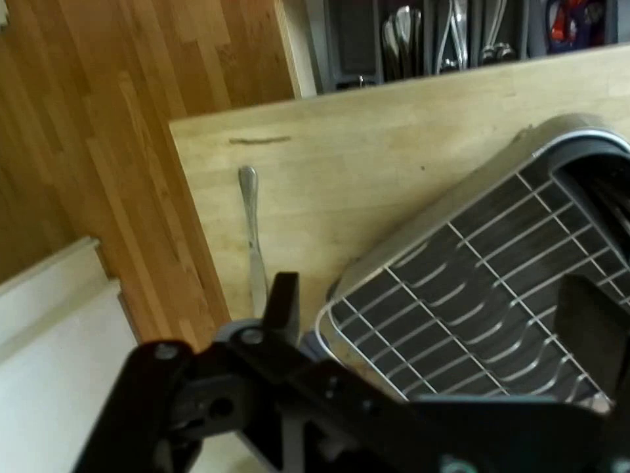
the table knife @ x=252, y=226 further from lens than the spot at pixel x=393, y=426
yes
the spot at pixel x=114, y=170 further from lens than the spot at pixel x=555, y=284
yes
the spot at pixel x=59, y=203 further from lens than the spot at pixel x=8, y=35
yes
the spot at pixel x=378, y=203 further from lens than the spot at pixel x=94, y=445
yes
